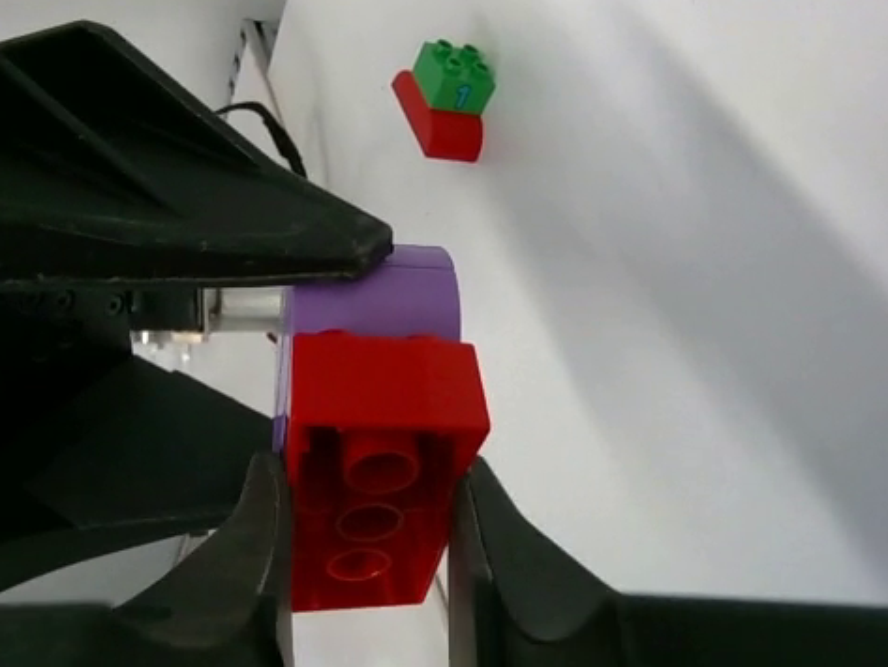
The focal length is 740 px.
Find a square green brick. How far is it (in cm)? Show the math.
Location: (453, 77)
Edge pixels: (413, 70), (495, 83)
Apparent size = √((495 − 413)² + (83 − 70)²) = 83 px
Real size ≈ 4.3 cm
Depth = focal length × real size ÷ apparent size = 740 × 4.3 ÷ 83 = 38.3 cm
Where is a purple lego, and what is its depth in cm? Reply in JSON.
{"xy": [408, 295], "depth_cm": 13.5}
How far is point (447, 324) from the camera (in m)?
0.14
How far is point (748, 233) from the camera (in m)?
0.25
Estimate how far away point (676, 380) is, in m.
0.28
